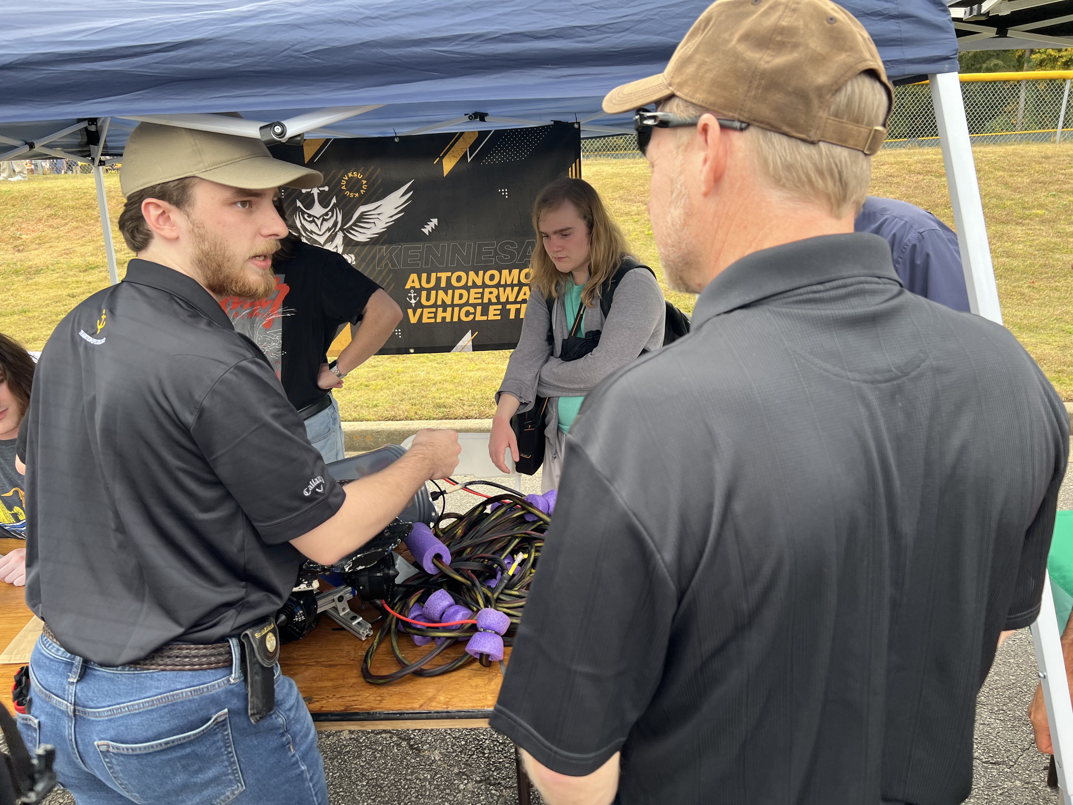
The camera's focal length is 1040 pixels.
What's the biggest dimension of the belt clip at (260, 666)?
13 cm
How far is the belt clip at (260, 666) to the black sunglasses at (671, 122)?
87 cm
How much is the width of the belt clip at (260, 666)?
4 cm
